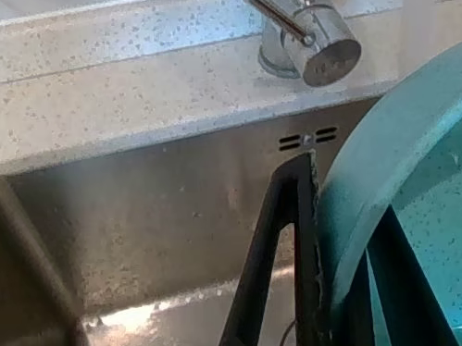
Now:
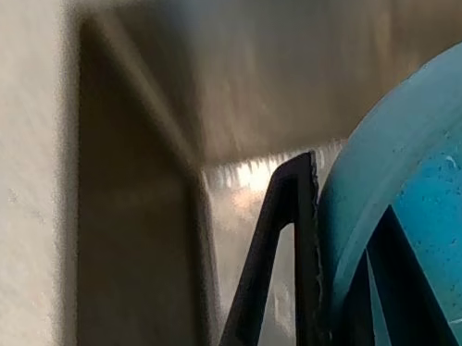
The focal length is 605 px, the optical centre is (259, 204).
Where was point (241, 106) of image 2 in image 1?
[116, 257]
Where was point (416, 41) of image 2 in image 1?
[254, 201]
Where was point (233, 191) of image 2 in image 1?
[110, 332]
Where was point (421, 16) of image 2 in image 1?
[256, 182]
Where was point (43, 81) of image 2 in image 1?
out of view
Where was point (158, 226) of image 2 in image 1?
out of view
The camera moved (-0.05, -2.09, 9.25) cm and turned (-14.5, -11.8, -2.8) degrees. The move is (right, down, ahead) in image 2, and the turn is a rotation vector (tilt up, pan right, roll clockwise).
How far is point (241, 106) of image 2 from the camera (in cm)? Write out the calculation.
Same point in image 1: (116, 257)
Lens distortion: small
Without the rotation = (116, 257) rotated by (14.5, 11.8, 2.8) degrees = (244, 99)
Shift in y = 99 - 106 = -7 px, too small to triangulate
Estimated depth ≈ 44.5 cm
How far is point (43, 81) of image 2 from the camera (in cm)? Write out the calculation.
Same point in image 1: out of view, so can't triangulate
Estimated depth ≈ 31.8 cm
